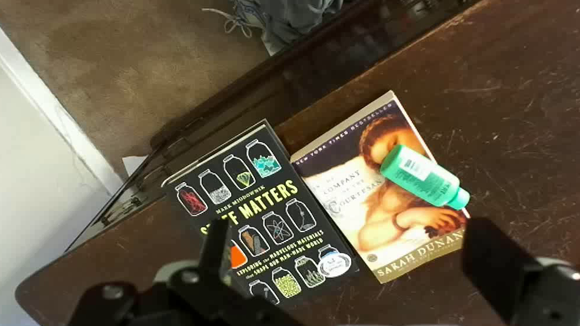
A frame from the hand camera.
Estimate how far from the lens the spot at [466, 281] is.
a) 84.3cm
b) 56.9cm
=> b) 56.9cm
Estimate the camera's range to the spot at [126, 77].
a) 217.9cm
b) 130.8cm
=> b) 130.8cm
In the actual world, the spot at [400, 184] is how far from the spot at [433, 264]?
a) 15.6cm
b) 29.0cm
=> a) 15.6cm
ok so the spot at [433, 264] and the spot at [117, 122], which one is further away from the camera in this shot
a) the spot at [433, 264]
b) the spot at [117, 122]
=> b) the spot at [117, 122]
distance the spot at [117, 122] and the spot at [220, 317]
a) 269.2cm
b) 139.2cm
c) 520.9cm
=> b) 139.2cm
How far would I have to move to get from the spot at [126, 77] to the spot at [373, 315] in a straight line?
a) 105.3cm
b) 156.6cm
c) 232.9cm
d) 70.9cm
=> a) 105.3cm
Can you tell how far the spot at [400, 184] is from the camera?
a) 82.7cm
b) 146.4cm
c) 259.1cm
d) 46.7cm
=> d) 46.7cm
